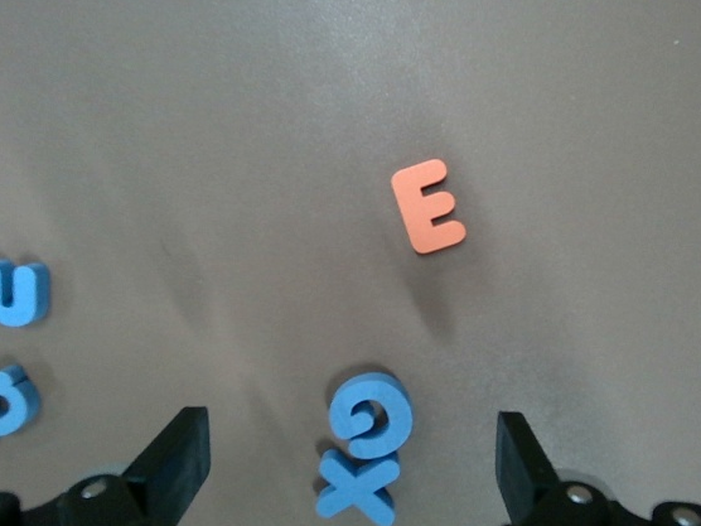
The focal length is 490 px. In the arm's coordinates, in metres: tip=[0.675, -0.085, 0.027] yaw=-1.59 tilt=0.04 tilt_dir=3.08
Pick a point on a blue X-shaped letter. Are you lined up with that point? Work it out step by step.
Blue X-shaped letter: at (357, 487)
Spot straight below the gripper: (358, 403)
Offset right in the image ~ -0.001 m
Offset up in the image ~ -0.035 m
Image right, in the arm's axes = (cos(yaw), sin(yaw)) = (cos(-1.59), sin(-1.59)) = (-0.019, -1.000)
Image up, in the arm's axes = (-sin(yaw), cos(yaw)) = (1.000, -0.019)
Move = offset right * image right + offset up * image up = -0.001 * (-0.019, -1.000) + (-0.035) * (1.000, -0.019) = (-0.035, 0.002) m
New position = tip + move = (0.675, -0.085) + (-0.035, 0.002) = (0.640, -0.083) m
Length of the move = sqrt((-0.035)**2 + 0.002**2) = 0.035 m
Lined up (within 0.02 m)? 0.035 >= 0.02, so no
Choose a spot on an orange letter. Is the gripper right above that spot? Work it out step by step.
Orange letter: at (429, 237)
Spot straight below the gripper: (358, 403)
Offset right in the image ~ 0.028 m
Offset up in the image ~ 0.064 m
Image right, in the arm's axes = (cos(yaw), sin(yaw)) = (cos(-1.59), sin(-1.59)) = (-0.019, -1.000)
Image up, in the arm's axes = (-sin(yaw), cos(yaw)) = (1.000, -0.019)
Move = offset right * image right + offset up * image up = 0.028 * (-0.019, -1.000) + 0.064 * (1.000, -0.019) = (0.063, -0.029) m
New position = tip + move = (0.675, -0.085) + (0.063, -0.029) = (0.738, -0.114) m
Length of the move = sqrt(0.063**2 + (-0.029)**2) = 0.069 m
Lined up (within 0.02 m)? 0.069 >= 0.02, so no
